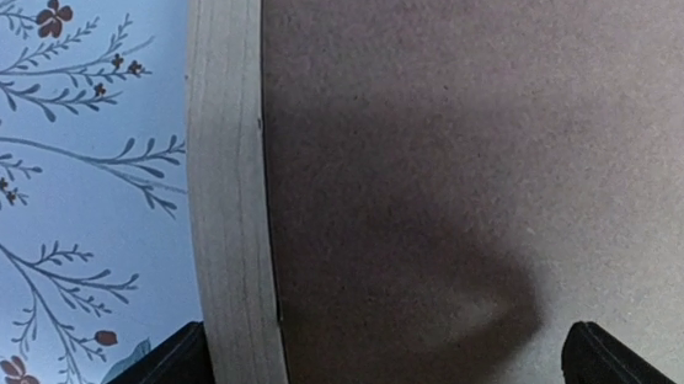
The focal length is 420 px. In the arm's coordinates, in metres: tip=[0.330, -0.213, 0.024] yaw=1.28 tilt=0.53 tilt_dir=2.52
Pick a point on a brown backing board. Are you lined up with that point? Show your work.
Brown backing board: pixel (525, 139)
Spot straight below the gripper: (382, 331)
Error right in the image ≈ 0.042 m
Error up in the image ≈ 0.053 m
Image right, in the arm's axes = (cos(yaw), sin(yaw)) = (cos(1.28), sin(1.28)) = (0.287, 0.958)
Image up, in the arm's axes = (-sin(yaw), cos(yaw)) = (-0.958, 0.287)
Move = error right × image right + error up × image up = 0.042 × (0.287, 0.958) + 0.053 × (-0.958, 0.287) = (-0.039, 0.055) m
Target = tip + move = (0.330, -0.213) + (-0.039, 0.055) = (0.291, -0.158) m
Length of the move = √((-0.039)² + 0.055²) = 0.067 m
Lined up (within 0.02 m)? 0.067 ≥ 0.02, so no
